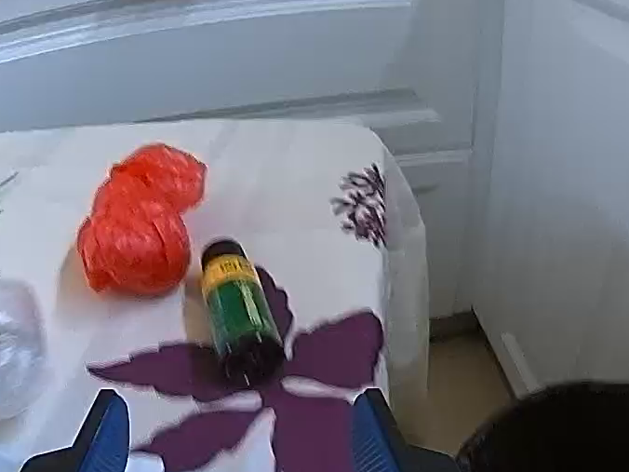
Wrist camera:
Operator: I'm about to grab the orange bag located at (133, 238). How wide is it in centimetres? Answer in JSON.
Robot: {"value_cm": 4.0}
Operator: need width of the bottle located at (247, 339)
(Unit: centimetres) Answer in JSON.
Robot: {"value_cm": 2.2}
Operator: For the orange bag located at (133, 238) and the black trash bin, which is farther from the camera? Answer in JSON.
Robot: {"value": "black trash bin"}
